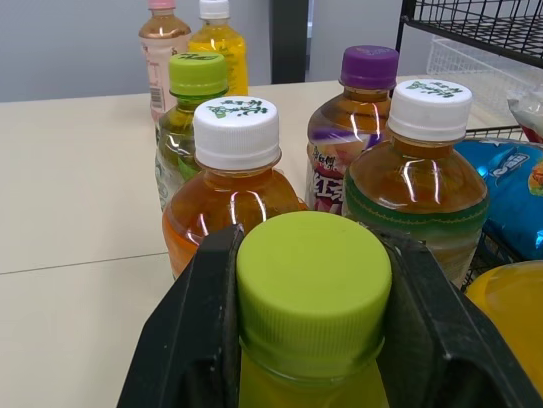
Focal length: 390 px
Q1. For point 81,283 and point 143,333, which is farther from the camera?
A1. point 81,283

Q2. For point 305,367 and point 177,112, which is farther from the camera?
A2. point 177,112

Q3. For point 243,291 and point 337,103, which is farther from the camera?
A3. point 337,103

Q4. Please report the distance between the lens and point 319,259. Answer in centimeters. Number only.
A4. 7.8

Q5. From point 243,291, how far is point 337,103 in centimeters? Number only.
A5. 17.3

Q6. Estimate how far point 305,367 lies from point 319,259 in the physical scene. Answer in centimeters. Number only.
A6. 2.0

